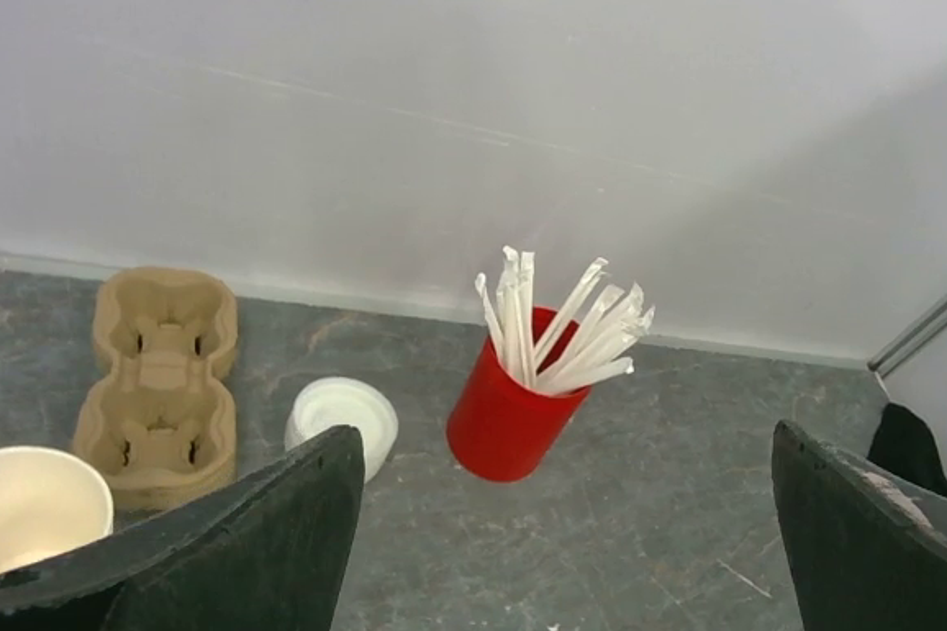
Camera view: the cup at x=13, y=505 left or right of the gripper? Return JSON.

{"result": "left"}

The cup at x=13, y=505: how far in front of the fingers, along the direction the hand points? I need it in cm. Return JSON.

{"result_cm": 11}

